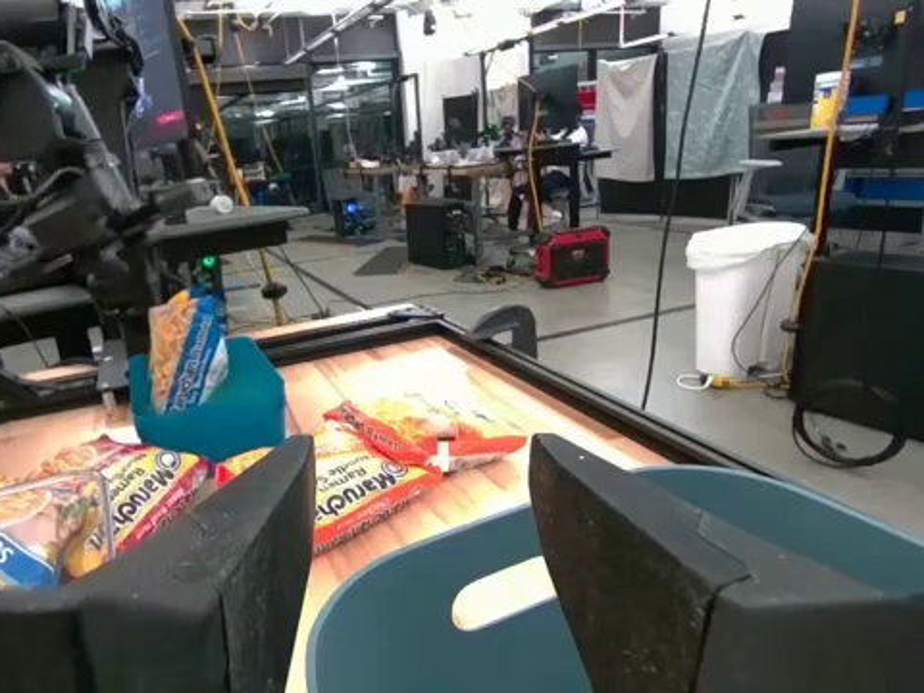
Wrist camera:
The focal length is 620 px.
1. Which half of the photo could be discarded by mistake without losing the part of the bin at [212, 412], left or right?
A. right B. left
A.
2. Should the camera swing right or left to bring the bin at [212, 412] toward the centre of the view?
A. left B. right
A.
